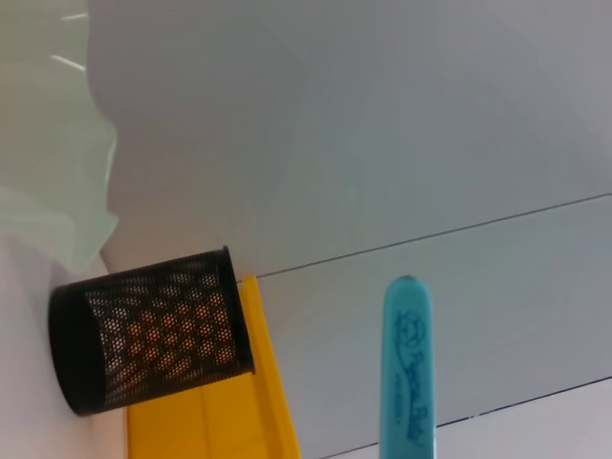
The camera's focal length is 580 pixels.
Which of these is closer to the viewer: the spot at pixel (202,41) or the pen holder at (154,329)?
the pen holder at (154,329)
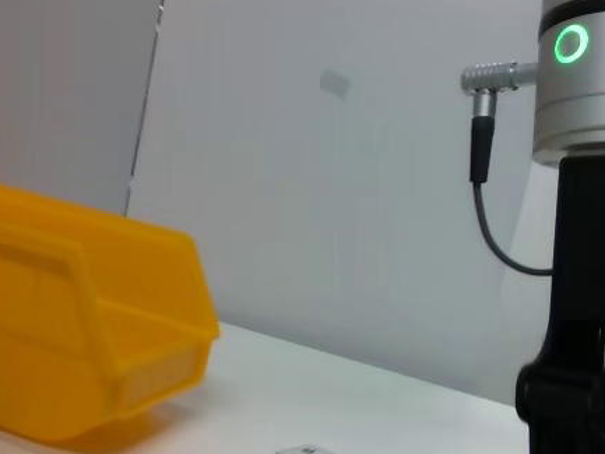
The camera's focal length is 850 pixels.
Which of these is closer to the viewer: the yellow plastic bin at (39,321) or the spot at pixel (377,145)?
the yellow plastic bin at (39,321)
